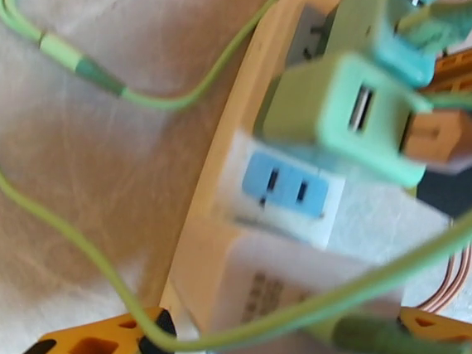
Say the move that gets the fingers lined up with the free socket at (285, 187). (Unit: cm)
right: 0.2 centimeters and up: 1.5 centimeters
